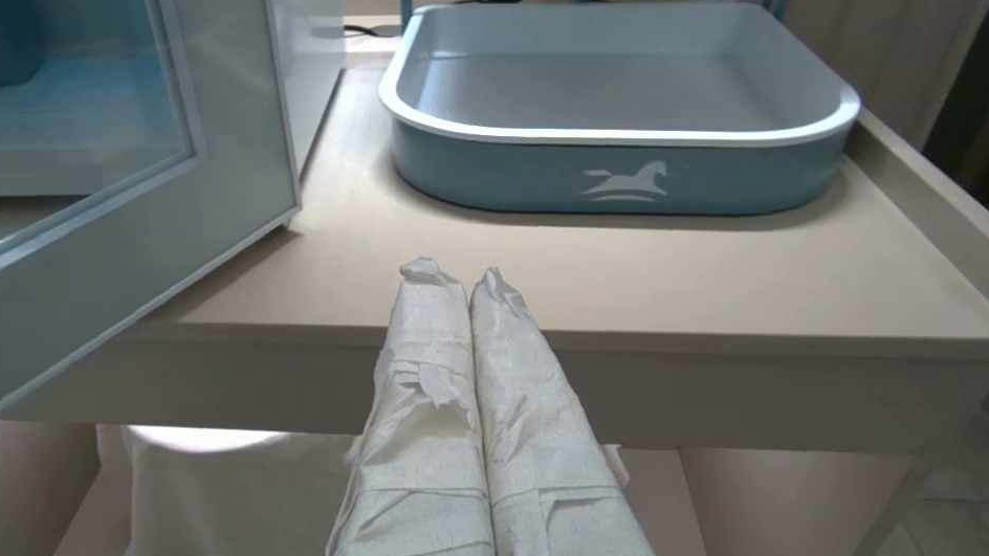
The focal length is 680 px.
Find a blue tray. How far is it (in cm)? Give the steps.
Pixel: (624, 165)
Opposite edges: (385, 107), (860, 107)
Size in the image = 860 - 385 = 475 px
True size ~ 33.4 cm
Distance = focal length * true size / size in the image = 680 * 33.4 / 475 = 47.8 cm
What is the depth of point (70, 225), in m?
0.346
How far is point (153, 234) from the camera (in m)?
0.385
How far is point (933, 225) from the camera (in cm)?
43.8
